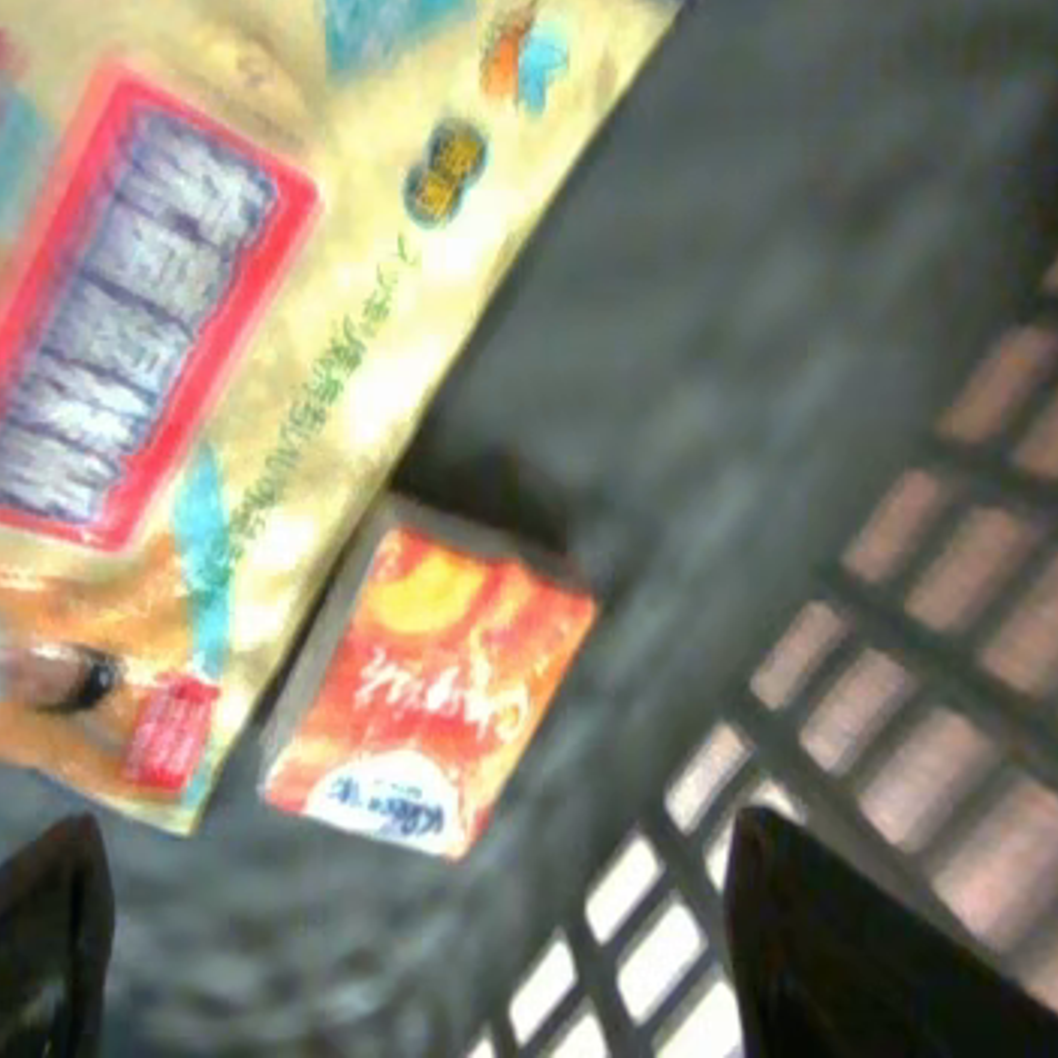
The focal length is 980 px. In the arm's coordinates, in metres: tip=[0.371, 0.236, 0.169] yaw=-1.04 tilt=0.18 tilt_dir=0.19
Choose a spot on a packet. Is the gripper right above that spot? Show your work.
Packet: at (185, 185)
Spot straight below the gripper: (389, 523)
Offset right in the picture ≈ -0.038 m
Offset up in the picture ≈ 0.066 m
Picture right, in the arm's axes = (cos(yaw), sin(yaw)) = (cos(-1.04), sin(-1.04)) = (0.506, -0.862)
Picture up, in the arm's axes = (-sin(yaw), cos(yaw)) = (0.862, 0.506)
Move = offset right · picture right + offset up · picture up = -0.038 · (0.506, -0.862) + 0.066 · (0.862, 0.506) = (0.038, 0.066) m
New position = tip + move = (0.371, 0.236) + (0.038, 0.066) = (0.409, 0.302) m
Distance to move = √(0.038² + 0.066²) = 0.076 m
Lined up (within 0.02 m)? 0.076 ≥ 0.02, so no
